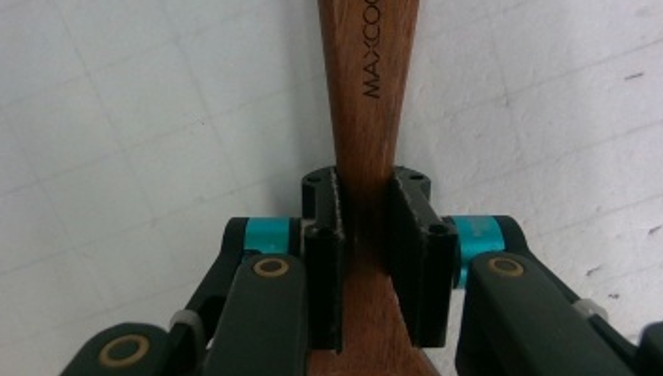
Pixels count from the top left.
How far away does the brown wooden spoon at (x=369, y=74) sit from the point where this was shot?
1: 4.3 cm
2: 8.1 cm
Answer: 2
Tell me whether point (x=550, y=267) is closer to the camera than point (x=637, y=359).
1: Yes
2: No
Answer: 2
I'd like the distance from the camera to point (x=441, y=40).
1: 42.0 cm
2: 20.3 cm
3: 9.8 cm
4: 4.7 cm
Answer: 3
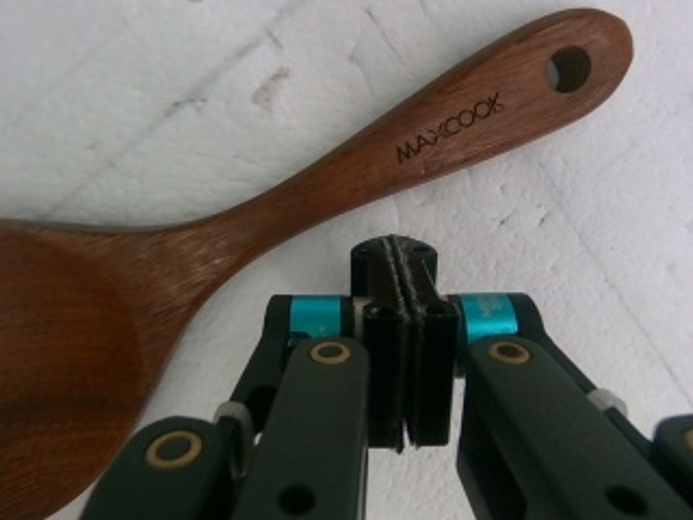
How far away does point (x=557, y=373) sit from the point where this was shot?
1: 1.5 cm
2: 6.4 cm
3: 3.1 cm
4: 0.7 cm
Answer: 2
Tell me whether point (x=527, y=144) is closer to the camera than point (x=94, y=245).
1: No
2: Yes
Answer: 1
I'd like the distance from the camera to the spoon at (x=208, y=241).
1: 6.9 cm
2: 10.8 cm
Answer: 2
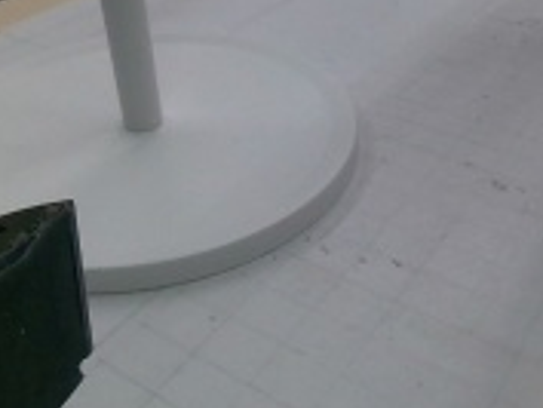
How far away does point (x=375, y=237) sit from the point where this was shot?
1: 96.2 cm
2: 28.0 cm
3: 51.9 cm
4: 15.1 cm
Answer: 2
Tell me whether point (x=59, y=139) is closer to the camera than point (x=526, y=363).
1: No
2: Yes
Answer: 1
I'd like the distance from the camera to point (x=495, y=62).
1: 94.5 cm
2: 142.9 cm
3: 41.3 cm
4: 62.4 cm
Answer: 3
